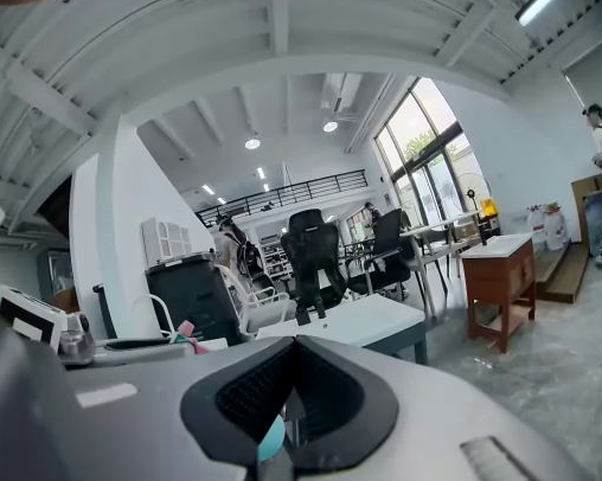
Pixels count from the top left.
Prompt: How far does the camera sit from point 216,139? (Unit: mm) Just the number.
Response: 5916

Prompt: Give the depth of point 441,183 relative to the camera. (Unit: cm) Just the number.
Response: 383.2

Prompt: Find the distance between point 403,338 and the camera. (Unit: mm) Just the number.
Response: 564

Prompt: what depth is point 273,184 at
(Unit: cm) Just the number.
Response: 692.1

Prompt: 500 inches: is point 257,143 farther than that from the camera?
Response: no

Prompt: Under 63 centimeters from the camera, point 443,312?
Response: no

